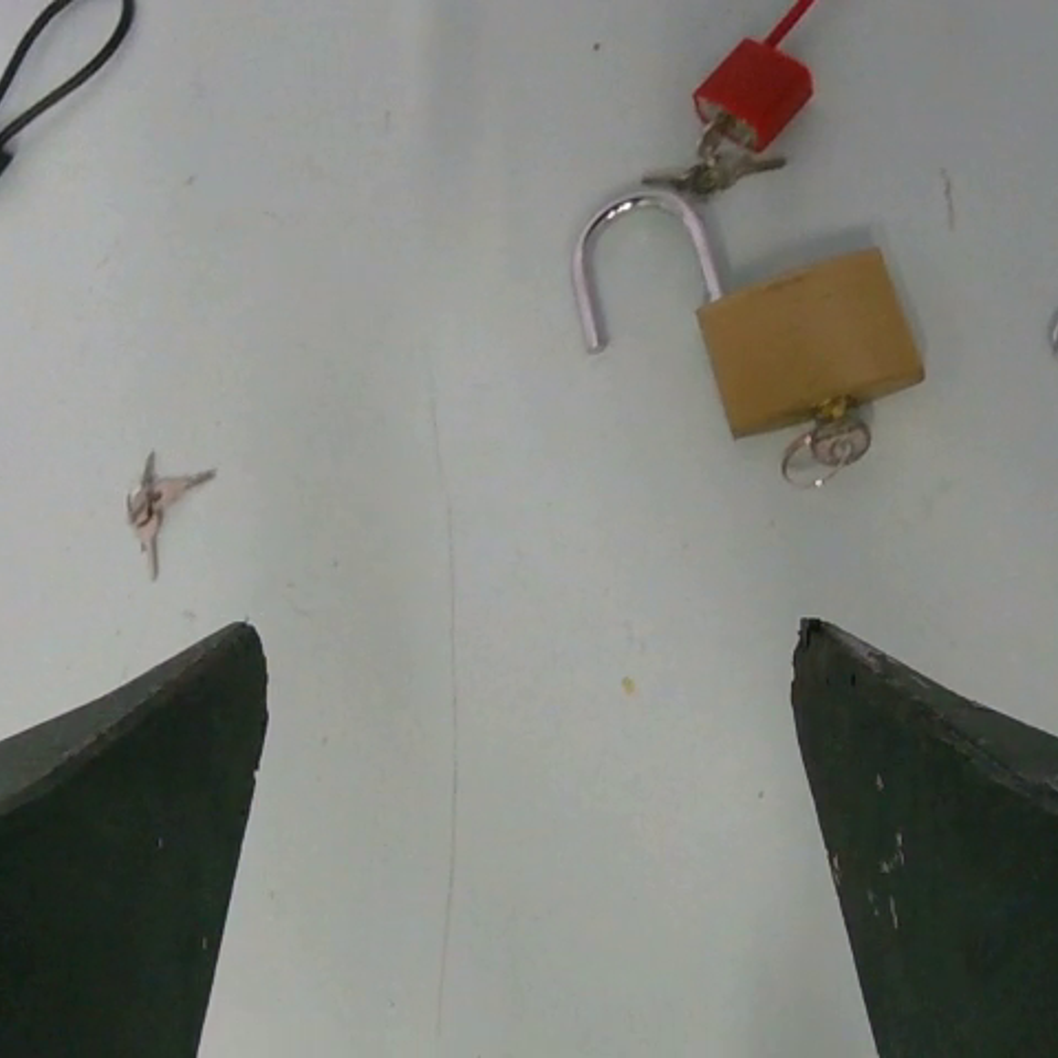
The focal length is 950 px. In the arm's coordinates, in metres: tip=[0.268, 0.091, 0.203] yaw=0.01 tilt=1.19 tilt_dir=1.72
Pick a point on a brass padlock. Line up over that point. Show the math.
Brass padlock: at (814, 351)
Where the gripper would land: (713, 731)
Offset right in the image ≈ 0.044 m
Offset up in the image ≈ 0.124 m
Image right, in the arm's axes = (cos(yaw), sin(yaw)) = (cos(0.01), sin(0.01)) = (1.000, 0.010)
Image up, in the arm's axes = (-sin(yaw), cos(yaw)) = (-0.010, 1.000)
Move = offset right × image right + offset up × image up = 0.044 × (1.000, 0.010) + 0.124 × (-0.010, 1.000) = (0.043, 0.124) m
Target = tip + move = (0.268, 0.091) + (0.043, 0.124) = (0.311, 0.215) m
Length of the move = √(0.043² + 0.124²) = 0.131 m
Lined up already (within 0.02 m)? 0.131 ≥ 0.02, so no
